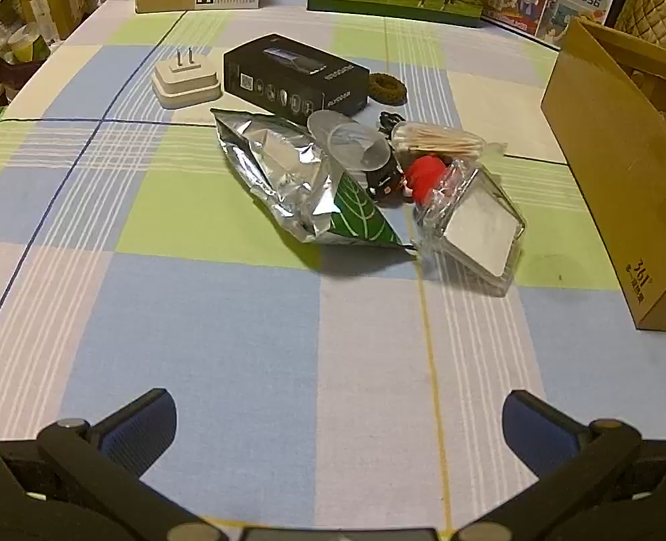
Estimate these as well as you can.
the white plug at pixel (x=184, y=78) distance from viewpoint (inches):
17.7
measured depth of the spot at pixel (x=476, y=113) (inches):
20.4
the black box at pixel (x=296, y=73) depth value (inches):
17.4
the silver foil bag at pixel (x=286, y=175) depth value (inches):
14.0
the spot at pixel (x=553, y=375) observed depth (inches):
12.0
farther from lens, the spot at pixel (x=151, y=231) or the spot at pixel (x=113, y=145):
spot at pixel (x=113, y=145)
the spot at pixel (x=127, y=41) distance to camera (inches):
21.8
the spot at pixel (x=418, y=304) distance to camera (inches):
13.1
